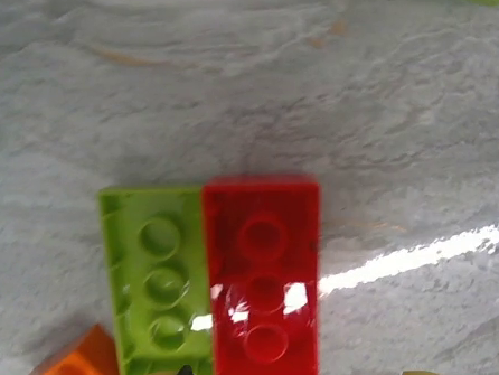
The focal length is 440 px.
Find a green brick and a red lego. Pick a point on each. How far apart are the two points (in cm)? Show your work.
Green brick: pixel (151, 226), depth ≈ 13.3 cm
Red lego: pixel (261, 218), depth ≈ 12.0 cm
Offset across the image ≈ 3.4 cm
Depth offset = 13.3 − 12.0 = 1.3 cm
Straight-line distance = √(offset across the image² + depth offset²) = √(3.4² + 1.3²) = 3.6 cm
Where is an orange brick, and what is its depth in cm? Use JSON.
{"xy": [84, 366], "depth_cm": 13.5}
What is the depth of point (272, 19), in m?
0.127
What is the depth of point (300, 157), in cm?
13.8
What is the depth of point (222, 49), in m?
0.129
